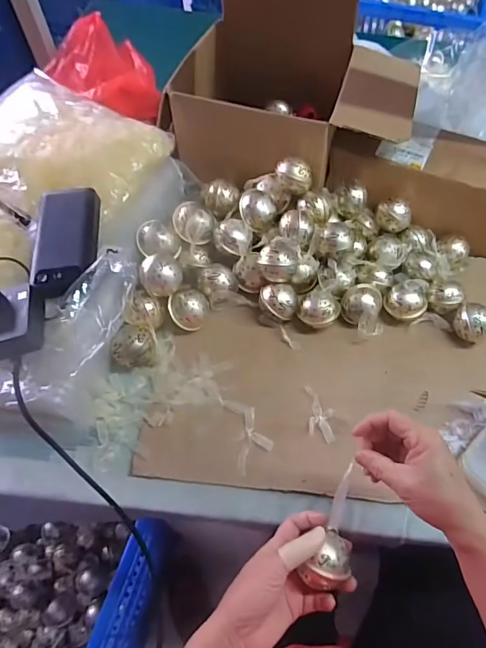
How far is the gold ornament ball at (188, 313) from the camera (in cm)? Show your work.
Opposite edges: (189, 288), (188, 332)
Real size: about 6.0 cm
Size in the image = sqrt((189 - 188)^2 + (332 - 288)^2) = 44 px
Focal length: about 440 px
Distance from the camera = focal length * real size / size in the image = 440 * 6.0 / 44 = 60.0 cm
